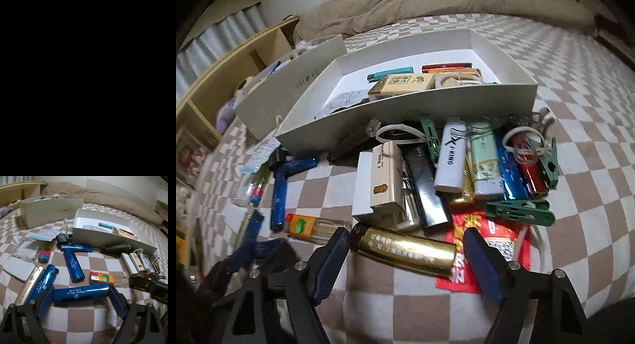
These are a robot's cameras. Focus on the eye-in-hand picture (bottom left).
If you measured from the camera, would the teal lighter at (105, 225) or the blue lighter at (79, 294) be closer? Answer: the blue lighter
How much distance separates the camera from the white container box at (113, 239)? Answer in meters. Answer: roughly 0.192 m
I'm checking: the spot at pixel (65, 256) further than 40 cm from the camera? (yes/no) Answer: no
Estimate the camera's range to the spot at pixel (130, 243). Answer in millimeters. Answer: roughly 195 mm
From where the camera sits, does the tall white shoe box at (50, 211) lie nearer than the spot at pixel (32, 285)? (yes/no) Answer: no
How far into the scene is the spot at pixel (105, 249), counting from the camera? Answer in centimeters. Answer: roughly 19.5 cm
